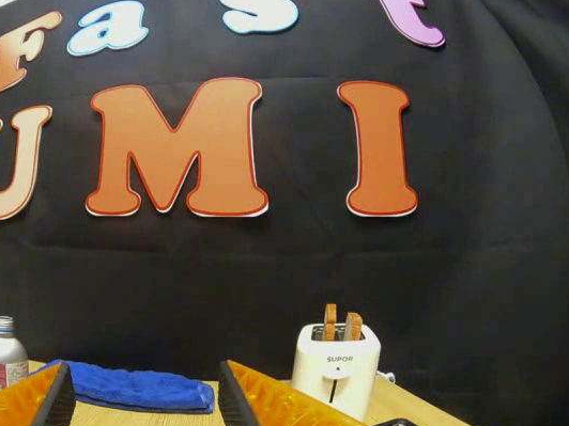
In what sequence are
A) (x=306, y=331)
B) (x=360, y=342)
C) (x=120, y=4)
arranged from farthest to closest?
(x=120, y=4) > (x=306, y=331) > (x=360, y=342)

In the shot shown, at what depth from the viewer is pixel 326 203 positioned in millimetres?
641

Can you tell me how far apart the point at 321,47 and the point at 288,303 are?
60.3 centimetres

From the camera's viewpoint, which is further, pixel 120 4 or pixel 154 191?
pixel 120 4

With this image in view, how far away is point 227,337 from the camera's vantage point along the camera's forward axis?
2.058ft

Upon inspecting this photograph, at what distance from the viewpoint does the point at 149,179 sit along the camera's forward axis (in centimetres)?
62.9

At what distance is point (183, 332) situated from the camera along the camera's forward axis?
61.7 cm

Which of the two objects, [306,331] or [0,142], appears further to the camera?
[0,142]

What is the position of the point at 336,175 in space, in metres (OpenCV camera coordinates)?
(0.102, -0.077, 0.642)

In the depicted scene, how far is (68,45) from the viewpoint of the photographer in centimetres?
68.0

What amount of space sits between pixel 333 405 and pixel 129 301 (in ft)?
1.479

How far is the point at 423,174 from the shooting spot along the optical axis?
25.29 inches

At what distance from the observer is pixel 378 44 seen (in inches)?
26.86

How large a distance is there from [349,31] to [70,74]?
69.5cm

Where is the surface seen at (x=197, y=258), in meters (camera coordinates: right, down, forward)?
(-0.163, 0.100, 0.627)

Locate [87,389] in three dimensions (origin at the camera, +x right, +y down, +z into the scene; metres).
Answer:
(-0.304, 0.354, 0.441)

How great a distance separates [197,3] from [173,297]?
31.71 inches

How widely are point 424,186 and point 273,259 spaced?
13.52 inches

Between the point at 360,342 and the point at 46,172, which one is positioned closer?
the point at 360,342

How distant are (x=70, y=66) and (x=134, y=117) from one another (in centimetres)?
29.0

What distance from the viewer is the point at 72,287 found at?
0.592 m

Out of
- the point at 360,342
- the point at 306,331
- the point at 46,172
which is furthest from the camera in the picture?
the point at 46,172

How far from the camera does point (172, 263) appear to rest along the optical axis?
0.623 meters
